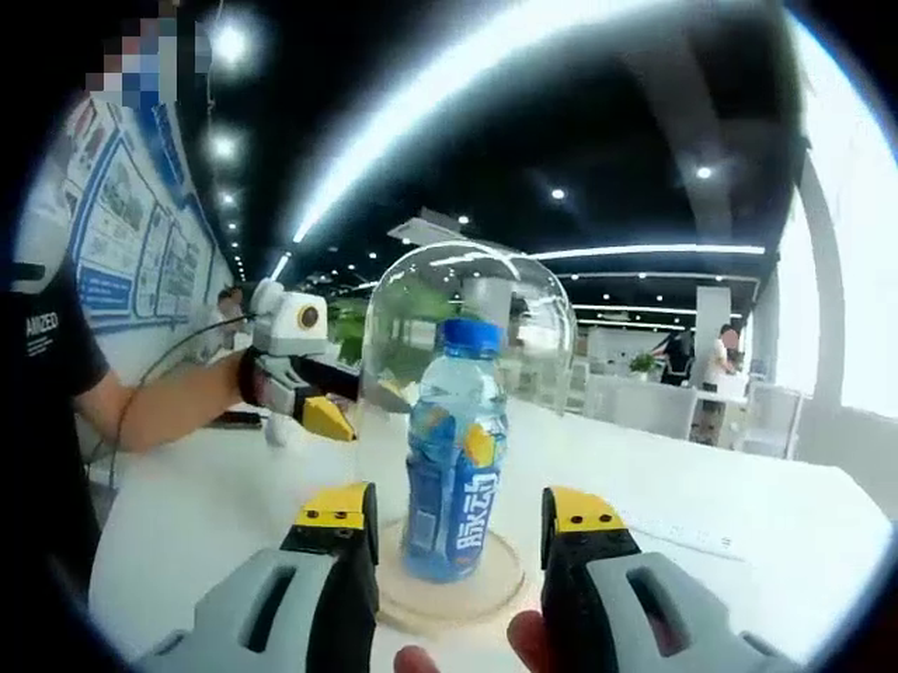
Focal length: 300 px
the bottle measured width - 0.063 m.
